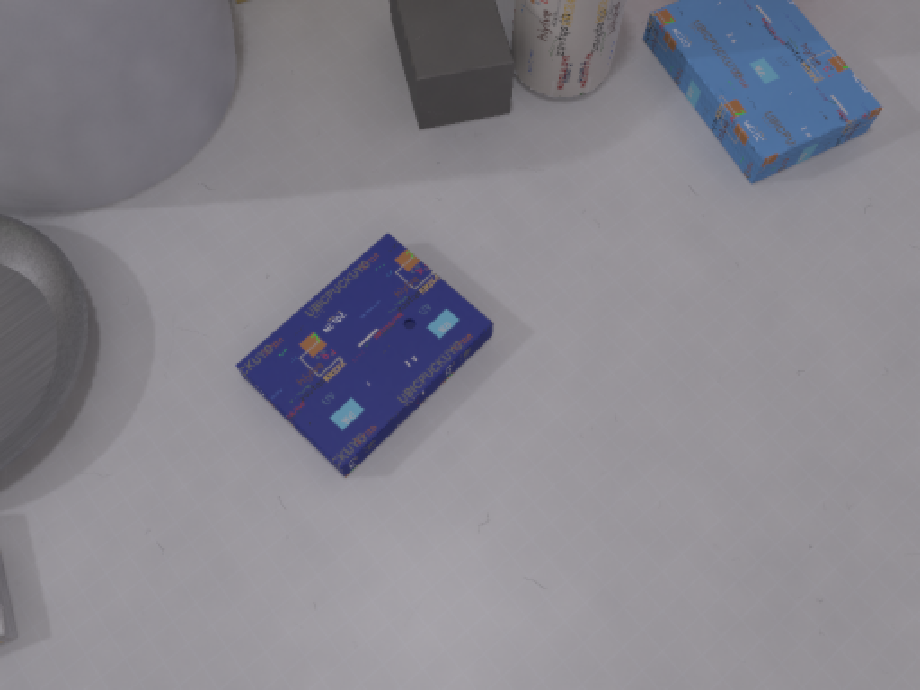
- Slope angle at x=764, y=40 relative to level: 0 deg
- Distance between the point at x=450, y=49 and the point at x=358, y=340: 14.9 cm
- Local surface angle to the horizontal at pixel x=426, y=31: 0 deg
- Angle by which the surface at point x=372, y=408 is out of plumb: 90 deg
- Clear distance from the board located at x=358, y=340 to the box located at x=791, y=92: 15.4 cm
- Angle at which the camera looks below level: 67 deg
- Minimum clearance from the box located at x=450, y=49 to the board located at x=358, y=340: 6.9 cm
